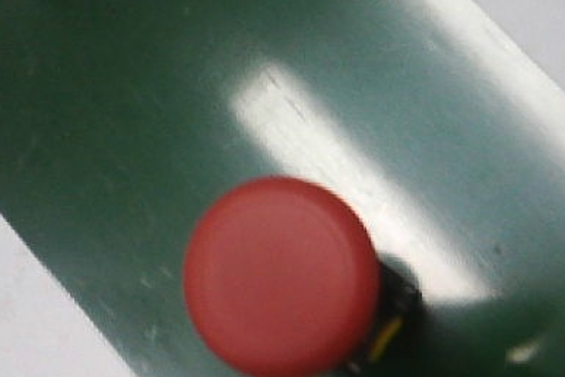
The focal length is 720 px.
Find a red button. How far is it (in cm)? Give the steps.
Pixel: (281, 259)
Edge pixels: (184, 279), (378, 279)
Size in the image = 378 - 184 = 194 px
Actual size ≈ 3.0 cm
Depth = focal length * actual size / size in the image = 720 * 3.0 / 194 = 11.1 cm
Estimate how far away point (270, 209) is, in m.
0.11
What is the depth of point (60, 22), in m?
0.22
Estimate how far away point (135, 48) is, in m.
0.22
